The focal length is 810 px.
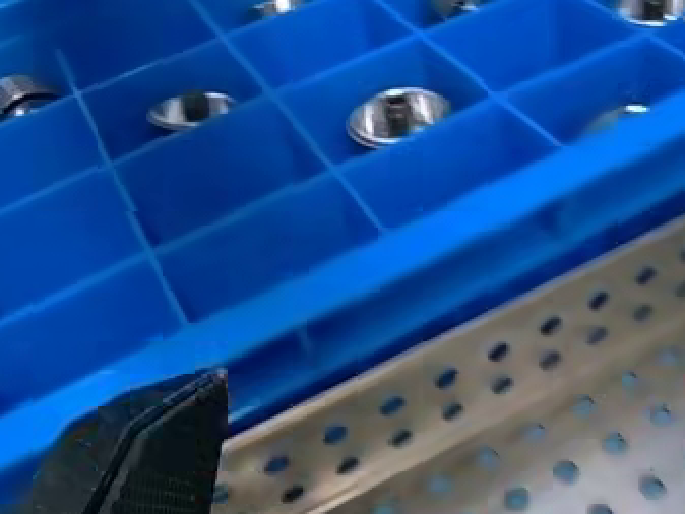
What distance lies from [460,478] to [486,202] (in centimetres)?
6.8

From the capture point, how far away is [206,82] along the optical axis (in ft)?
0.999

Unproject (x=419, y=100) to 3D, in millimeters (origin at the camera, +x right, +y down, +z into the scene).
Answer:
(25, -50, 260)

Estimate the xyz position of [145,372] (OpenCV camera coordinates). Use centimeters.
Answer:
(-4.0, 2.4, 16.8)

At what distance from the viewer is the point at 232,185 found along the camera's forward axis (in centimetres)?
27.3

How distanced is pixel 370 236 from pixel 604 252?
63 mm

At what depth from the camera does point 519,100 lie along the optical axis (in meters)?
0.245

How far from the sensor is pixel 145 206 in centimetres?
26.4

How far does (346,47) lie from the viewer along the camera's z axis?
31.9 cm

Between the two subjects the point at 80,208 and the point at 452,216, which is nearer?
the point at 452,216

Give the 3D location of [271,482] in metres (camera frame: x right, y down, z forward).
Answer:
(-0.016, 0.052, 0.185)

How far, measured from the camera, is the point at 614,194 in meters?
0.197

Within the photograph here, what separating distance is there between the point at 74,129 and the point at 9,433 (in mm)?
156

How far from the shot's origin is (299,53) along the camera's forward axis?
1.031 ft

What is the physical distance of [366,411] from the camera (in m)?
0.186

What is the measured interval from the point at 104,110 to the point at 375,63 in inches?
3.83

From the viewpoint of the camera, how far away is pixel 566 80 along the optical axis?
25.0cm

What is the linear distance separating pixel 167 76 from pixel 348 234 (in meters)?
0.103

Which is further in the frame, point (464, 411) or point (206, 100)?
point (206, 100)

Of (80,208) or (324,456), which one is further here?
(80,208)

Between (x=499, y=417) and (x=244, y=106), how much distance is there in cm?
12.9
